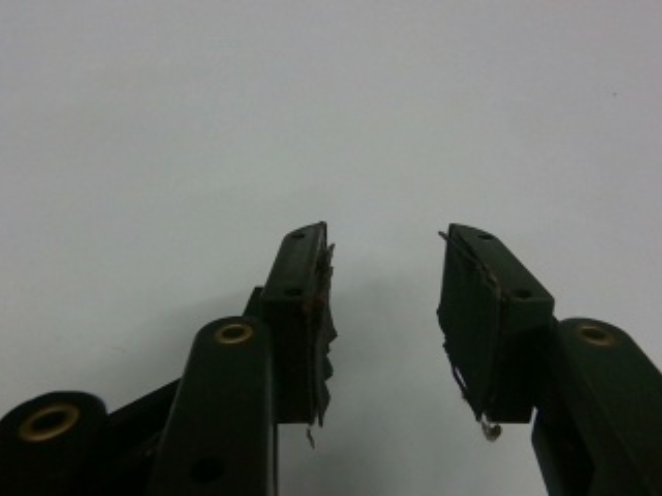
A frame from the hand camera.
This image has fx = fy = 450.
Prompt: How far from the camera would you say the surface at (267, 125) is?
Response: 20.7 cm.

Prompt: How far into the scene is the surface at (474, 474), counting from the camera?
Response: 14.3 cm.

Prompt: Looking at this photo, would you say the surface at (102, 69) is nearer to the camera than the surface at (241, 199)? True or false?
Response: False.

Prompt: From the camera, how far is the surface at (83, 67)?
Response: 21.5 cm.

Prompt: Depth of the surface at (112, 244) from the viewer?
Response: 16.9 cm.

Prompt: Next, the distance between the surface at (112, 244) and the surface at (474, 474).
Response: 15.0 cm.

